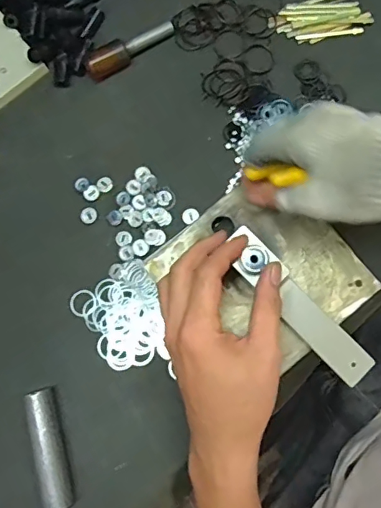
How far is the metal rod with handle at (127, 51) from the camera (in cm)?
48.5
